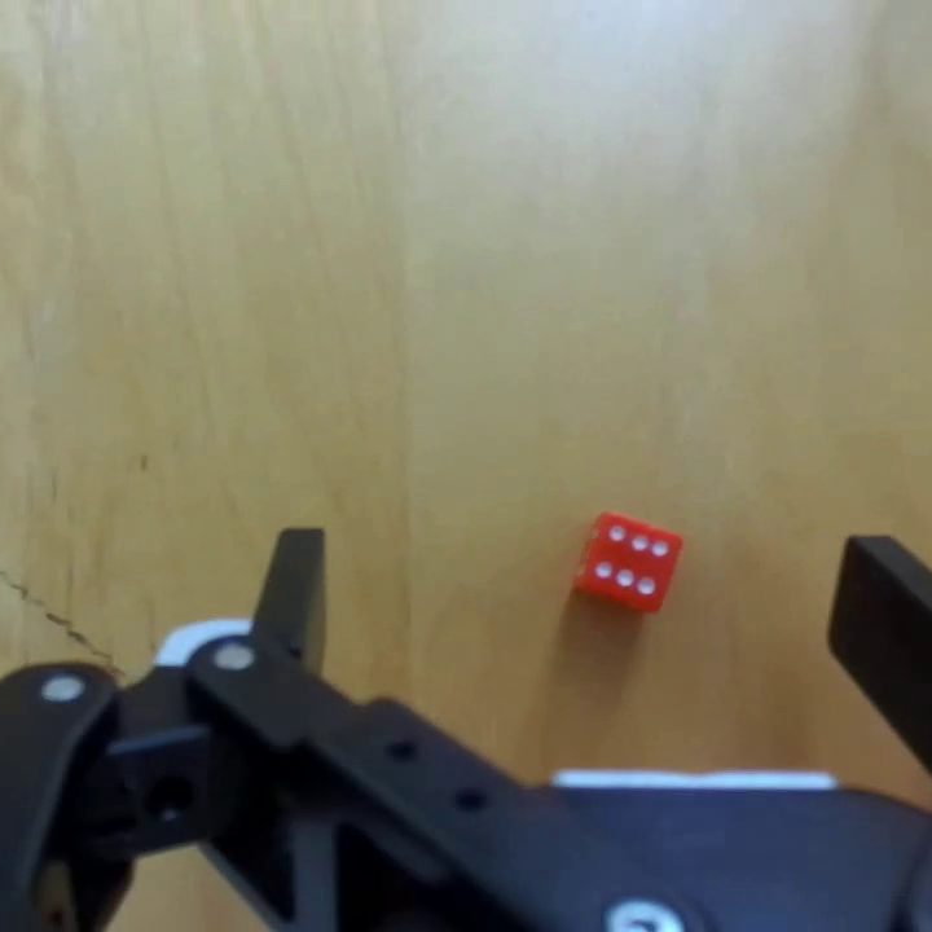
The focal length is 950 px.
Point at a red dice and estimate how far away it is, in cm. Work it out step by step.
Pixel: (627, 563)
Opposite edges: (584, 547), (672, 578)
Size in the image = sqrt((672 - 584)^2 + (578 - 547)^2) = 93 px
Physical size: about 1.7 cm
Distance = focal length * physical size / size in the image = 950 * 1.7 / 93 = 17.4 cm
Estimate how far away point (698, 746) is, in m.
0.181
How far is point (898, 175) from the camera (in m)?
0.193
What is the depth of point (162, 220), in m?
0.201
